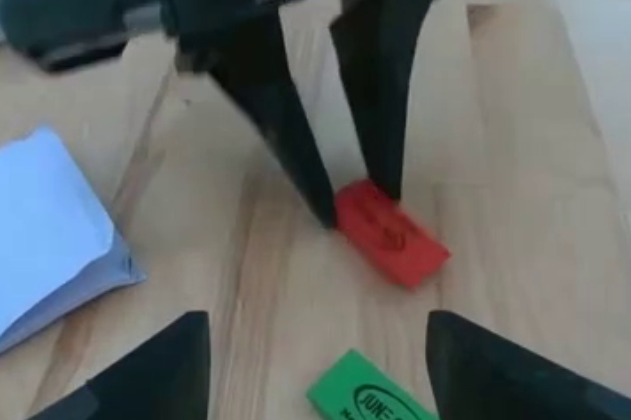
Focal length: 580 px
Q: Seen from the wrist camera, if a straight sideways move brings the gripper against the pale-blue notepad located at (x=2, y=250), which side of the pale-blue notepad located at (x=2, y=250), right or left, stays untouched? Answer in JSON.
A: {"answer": "left"}
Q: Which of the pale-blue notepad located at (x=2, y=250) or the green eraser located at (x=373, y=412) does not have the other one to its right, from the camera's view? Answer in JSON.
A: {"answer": "the green eraser"}
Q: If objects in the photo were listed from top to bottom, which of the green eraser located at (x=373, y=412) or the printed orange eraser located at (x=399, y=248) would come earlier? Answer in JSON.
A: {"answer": "the printed orange eraser"}
